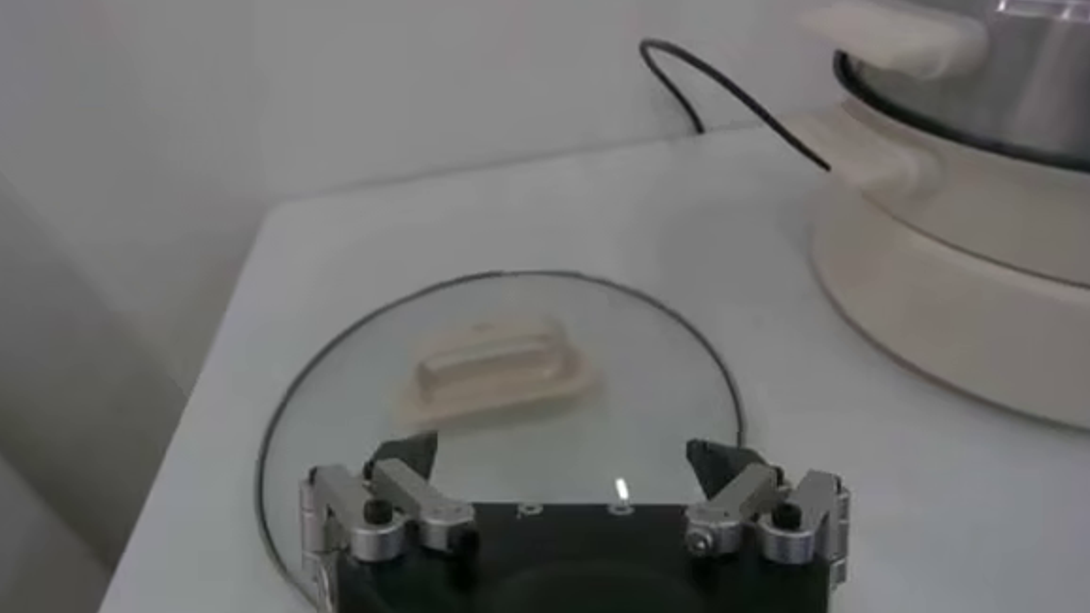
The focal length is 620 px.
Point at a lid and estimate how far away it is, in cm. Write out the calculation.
Location: (562, 380)
Edge pixels: (259, 464), (718, 357)
Size in the image = √((718 - 259)² + (464 - 357)²) = 471 px
True size ≈ 28.2 cm
Distance = focal length × true size / size in the image = 620 × 28.2 / 471 = 37.1 cm
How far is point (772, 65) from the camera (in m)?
0.625
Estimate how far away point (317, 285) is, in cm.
50.1
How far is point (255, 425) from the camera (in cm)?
38.8
